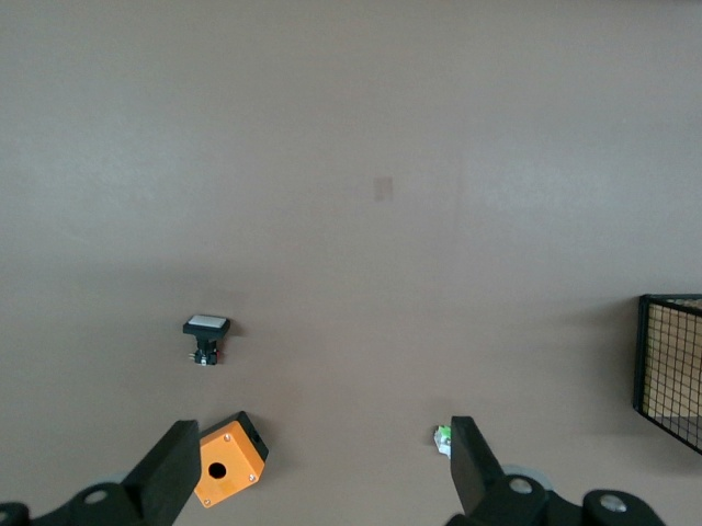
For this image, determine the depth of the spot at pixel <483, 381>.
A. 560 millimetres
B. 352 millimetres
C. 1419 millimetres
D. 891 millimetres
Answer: A.
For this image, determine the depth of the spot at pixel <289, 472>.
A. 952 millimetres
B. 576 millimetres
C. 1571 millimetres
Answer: B.
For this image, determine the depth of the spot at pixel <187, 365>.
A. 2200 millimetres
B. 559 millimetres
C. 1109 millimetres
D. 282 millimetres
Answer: B.
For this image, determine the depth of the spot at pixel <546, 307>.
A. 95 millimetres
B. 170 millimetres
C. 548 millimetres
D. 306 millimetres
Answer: C.
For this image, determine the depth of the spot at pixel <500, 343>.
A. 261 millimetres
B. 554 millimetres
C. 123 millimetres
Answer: B.
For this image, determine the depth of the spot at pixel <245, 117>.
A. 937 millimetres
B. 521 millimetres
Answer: B.
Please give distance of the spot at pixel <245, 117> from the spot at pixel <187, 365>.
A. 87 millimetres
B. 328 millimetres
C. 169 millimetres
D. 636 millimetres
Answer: B.
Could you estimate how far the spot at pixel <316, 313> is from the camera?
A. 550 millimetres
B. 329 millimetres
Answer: A.
